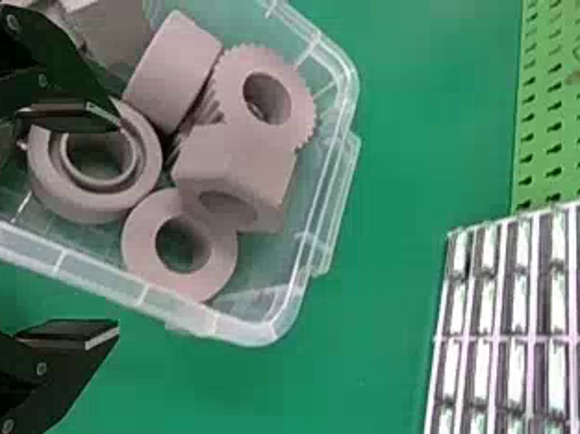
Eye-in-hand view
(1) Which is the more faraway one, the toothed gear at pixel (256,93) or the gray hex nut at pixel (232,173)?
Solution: The toothed gear
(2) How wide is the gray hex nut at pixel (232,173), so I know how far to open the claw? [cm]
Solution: About 8.6 cm
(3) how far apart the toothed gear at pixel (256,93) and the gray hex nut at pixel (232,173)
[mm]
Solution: About 146 mm
